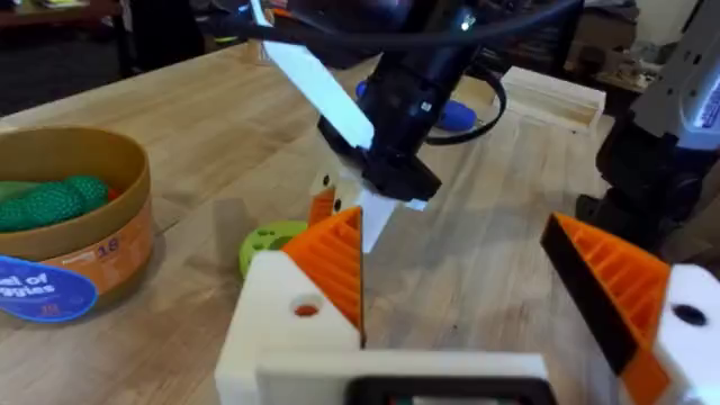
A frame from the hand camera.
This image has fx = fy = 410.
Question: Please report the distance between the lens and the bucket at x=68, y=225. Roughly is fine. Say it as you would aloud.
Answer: twenty-five centimetres

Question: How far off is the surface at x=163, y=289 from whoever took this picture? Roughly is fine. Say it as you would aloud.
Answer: thirty-four centimetres

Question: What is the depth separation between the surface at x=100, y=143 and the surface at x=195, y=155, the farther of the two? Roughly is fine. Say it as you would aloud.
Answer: sixteen centimetres

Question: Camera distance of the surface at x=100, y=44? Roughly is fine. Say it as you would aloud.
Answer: three hundred two centimetres

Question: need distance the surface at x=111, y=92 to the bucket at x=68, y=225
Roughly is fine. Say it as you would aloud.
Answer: forty-five centimetres

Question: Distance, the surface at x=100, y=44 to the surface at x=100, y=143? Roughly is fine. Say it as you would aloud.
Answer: three hundred thirty-five centimetres

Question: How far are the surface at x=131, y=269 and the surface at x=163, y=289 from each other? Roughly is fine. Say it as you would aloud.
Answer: four centimetres

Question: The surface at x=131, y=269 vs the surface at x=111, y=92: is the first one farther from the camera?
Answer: no

